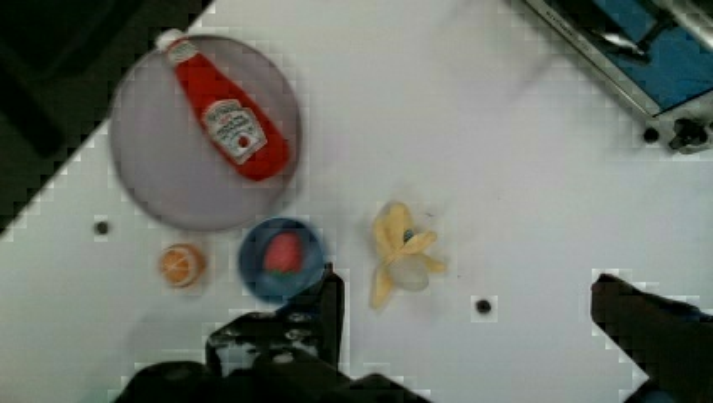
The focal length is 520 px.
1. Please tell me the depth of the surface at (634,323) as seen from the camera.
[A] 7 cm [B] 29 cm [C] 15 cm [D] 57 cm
C
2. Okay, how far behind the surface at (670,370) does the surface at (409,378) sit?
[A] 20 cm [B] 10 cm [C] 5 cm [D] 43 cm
D
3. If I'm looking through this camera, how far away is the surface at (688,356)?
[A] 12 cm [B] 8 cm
A
